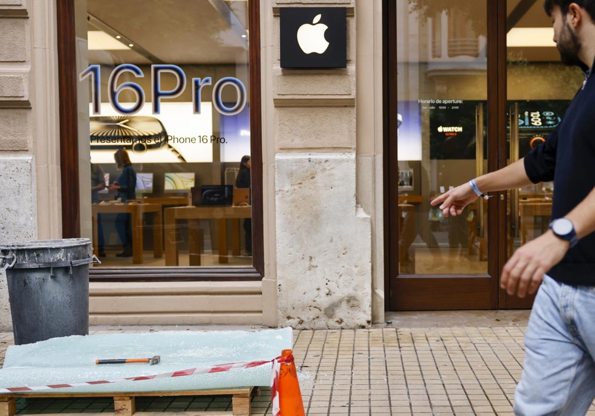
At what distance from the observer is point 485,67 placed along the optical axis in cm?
775

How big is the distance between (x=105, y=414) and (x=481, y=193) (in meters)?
3.02

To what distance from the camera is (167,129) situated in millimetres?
7883

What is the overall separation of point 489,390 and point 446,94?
380 cm

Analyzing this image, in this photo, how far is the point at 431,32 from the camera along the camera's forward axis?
779 cm

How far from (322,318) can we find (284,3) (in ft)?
10.7

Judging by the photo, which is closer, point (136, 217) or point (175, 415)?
point (175, 415)

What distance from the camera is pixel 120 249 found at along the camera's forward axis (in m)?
7.90

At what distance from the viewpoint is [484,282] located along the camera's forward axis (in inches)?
304

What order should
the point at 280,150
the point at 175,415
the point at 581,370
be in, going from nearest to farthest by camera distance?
1. the point at 581,370
2. the point at 175,415
3. the point at 280,150

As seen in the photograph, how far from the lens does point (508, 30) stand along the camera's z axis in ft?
25.4

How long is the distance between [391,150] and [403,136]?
0.73ft

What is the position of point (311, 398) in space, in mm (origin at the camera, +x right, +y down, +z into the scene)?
(98, 1364, 4914)

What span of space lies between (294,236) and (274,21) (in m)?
2.24

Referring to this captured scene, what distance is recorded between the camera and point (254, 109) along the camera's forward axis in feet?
24.8

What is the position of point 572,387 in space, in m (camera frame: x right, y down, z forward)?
(0.99, 0.65, 2.48)

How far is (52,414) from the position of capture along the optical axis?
15.3 feet

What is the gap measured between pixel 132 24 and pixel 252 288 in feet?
10.9

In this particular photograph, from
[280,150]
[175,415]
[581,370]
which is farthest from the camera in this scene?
[280,150]

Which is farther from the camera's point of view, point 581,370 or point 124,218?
point 124,218

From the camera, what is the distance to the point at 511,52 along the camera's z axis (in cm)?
782

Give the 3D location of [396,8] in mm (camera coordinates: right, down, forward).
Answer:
(1114, -2247, 7734)

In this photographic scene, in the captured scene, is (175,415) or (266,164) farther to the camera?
(266,164)
